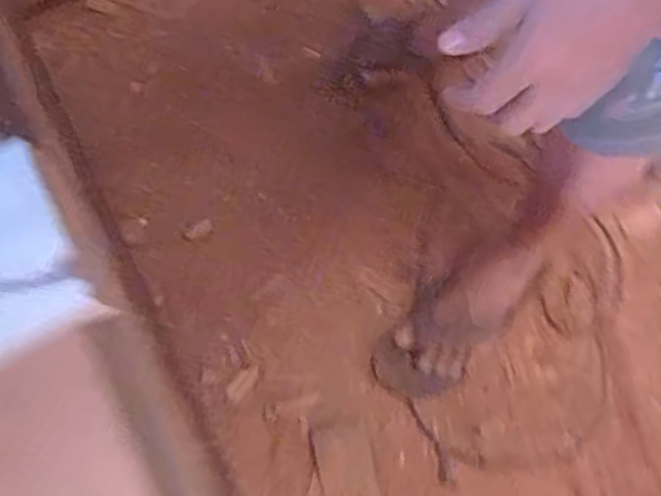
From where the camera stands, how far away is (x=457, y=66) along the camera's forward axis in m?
1.050

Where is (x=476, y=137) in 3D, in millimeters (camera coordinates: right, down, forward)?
(223, -170, 1028)

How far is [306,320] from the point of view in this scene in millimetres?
1005

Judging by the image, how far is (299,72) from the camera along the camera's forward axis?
1.129m

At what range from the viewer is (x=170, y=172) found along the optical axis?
1090 mm

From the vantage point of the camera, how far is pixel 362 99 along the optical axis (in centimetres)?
109.8

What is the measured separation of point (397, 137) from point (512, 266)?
26.5cm

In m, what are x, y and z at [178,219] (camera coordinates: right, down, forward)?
(-0.228, -0.049, 1.069)

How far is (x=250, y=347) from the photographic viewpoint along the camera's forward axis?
3.258 ft

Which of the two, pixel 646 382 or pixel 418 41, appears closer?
pixel 646 382

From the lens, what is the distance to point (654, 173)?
101.3 centimetres

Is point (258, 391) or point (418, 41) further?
point (418, 41)

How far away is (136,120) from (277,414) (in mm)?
496

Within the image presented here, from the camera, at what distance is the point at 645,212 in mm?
1005

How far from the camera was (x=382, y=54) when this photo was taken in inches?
43.59

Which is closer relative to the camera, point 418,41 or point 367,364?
point 367,364

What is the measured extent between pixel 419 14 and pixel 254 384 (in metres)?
0.625

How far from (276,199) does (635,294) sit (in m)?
0.547

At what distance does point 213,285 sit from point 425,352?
1.048 ft

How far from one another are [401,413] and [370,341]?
0.101 metres

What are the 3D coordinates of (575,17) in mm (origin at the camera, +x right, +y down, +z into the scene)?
(143, -134, 379)
